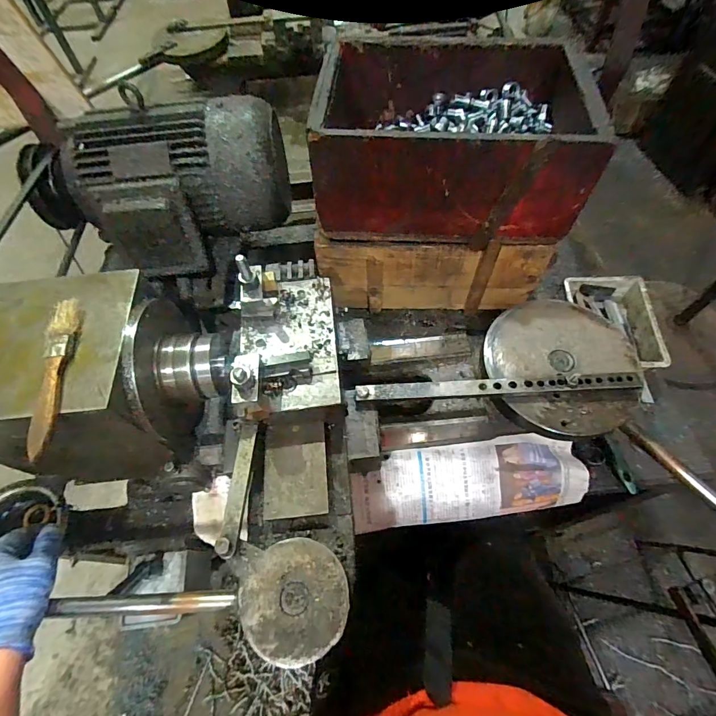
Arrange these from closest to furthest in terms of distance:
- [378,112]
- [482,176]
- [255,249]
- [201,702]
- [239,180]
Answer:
[482,176], [239,180], [378,112], [255,249], [201,702]

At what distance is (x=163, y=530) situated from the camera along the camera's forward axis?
1.925ft

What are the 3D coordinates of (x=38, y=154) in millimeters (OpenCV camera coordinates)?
(-466, -297, 586)

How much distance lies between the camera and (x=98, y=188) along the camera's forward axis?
0.536 metres

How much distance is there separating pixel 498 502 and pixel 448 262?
354mm

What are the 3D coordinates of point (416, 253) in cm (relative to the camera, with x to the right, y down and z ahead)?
(8.8, -15.7, 60.0)

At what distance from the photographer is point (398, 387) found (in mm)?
486

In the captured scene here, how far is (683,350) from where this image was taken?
4.858ft

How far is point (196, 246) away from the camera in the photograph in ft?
1.935

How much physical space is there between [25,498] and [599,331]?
81.0 cm

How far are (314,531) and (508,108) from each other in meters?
0.610

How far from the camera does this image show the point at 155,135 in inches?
21.88

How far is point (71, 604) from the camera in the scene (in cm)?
39.3

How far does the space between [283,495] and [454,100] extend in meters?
0.598

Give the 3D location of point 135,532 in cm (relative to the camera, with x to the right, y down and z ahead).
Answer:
(-32.0, 25.1, 57.7)

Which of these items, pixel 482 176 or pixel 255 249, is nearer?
pixel 482 176

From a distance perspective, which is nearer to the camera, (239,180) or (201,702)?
(239,180)

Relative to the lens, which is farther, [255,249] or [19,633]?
[255,249]

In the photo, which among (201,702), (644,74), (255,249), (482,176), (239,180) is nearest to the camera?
(482,176)

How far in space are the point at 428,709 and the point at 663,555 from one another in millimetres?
1097

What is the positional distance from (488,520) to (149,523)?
0.491m

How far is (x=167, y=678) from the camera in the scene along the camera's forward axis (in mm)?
1065

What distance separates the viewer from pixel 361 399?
0.479 m
